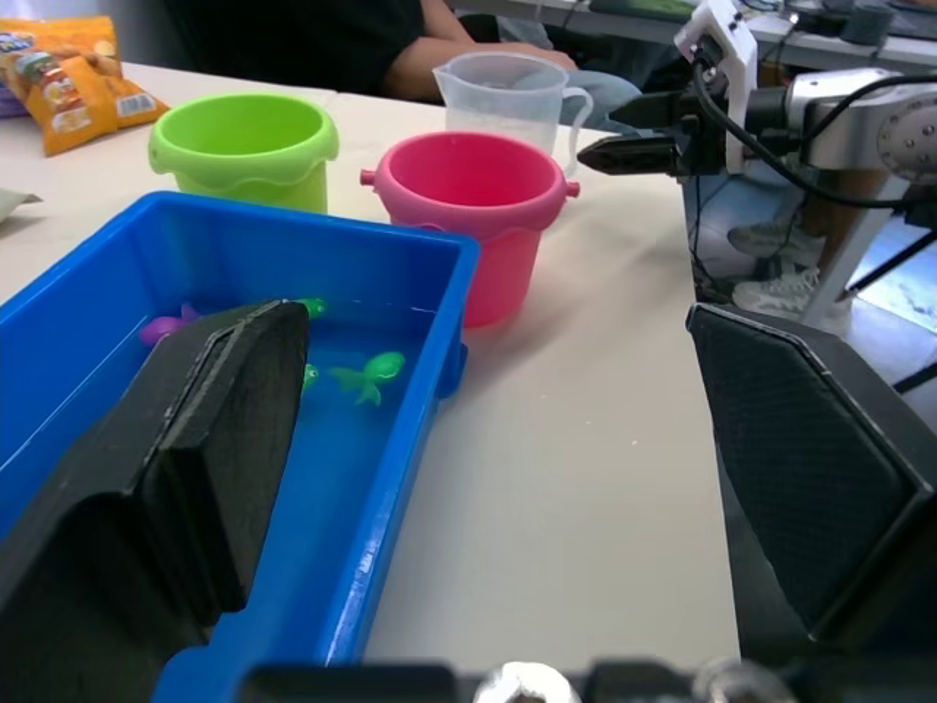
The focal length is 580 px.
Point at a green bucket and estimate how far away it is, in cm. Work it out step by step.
Pixel: (274, 167)
Opposite edges: (153, 130), (332, 159)
Size in pixels = sqrt((332 - 153)^2 + (159 - 130)^2) = 181 px
Real size ≈ 10.7 cm
Distance from the camera = focal length * real size / size in pixels = 580 * 10.7 / 181 = 34.3 cm
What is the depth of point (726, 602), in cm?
25.0
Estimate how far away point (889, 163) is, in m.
0.38
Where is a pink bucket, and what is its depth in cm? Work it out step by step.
Pixel: (492, 189)
Opposite edges: (433, 133), (532, 268)
Size in pixels = sqrt((532 - 433)^2 + (268 - 133)^2) = 167 px
Real size ≈ 11.2 cm
Distance from the camera = focal length * real size / size in pixels = 580 * 11.2 / 167 = 38.9 cm
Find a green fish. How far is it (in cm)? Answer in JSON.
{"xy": [382, 369], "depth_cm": 31.0}
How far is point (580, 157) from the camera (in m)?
0.48
